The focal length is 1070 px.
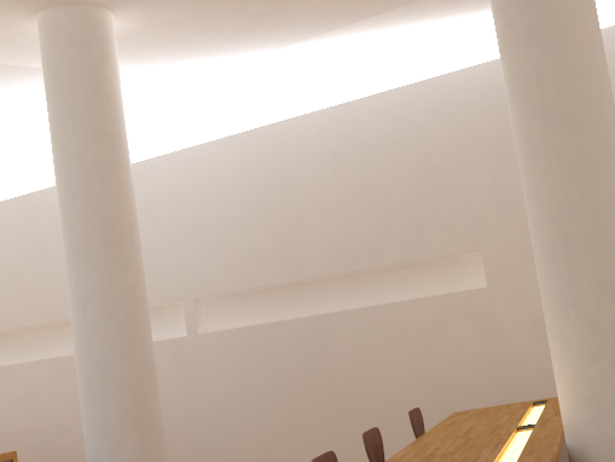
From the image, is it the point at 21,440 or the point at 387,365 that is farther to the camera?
the point at 21,440

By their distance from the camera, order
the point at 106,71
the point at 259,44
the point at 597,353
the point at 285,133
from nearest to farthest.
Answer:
the point at 597,353 → the point at 106,71 → the point at 259,44 → the point at 285,133

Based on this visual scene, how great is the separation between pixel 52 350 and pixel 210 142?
202cm

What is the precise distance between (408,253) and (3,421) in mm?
3263

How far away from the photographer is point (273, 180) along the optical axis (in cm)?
780

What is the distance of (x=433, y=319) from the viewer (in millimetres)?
7419

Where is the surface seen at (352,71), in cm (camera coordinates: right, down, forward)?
(33, -117, 783)

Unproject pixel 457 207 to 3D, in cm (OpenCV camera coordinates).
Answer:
(105, -16, 743)

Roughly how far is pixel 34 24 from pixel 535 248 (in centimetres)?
363

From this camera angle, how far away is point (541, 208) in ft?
13.7

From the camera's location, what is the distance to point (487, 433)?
5088 millimetres

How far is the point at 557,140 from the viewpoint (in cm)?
412

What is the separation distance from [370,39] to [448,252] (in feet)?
5.25

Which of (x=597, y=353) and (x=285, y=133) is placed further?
(x=285, y=133)

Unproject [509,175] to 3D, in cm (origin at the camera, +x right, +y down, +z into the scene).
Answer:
(140, -38, 735)

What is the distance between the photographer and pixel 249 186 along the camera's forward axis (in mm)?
7837

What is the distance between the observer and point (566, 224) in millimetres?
4090

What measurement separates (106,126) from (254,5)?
1171mm

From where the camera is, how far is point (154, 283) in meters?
7.97

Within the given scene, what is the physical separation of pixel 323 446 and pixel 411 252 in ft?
4.88

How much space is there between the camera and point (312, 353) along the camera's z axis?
7.62 meters

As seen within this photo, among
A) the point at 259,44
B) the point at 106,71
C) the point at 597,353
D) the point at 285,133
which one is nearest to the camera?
the point at 597,353

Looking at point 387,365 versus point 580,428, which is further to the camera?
point 387,365
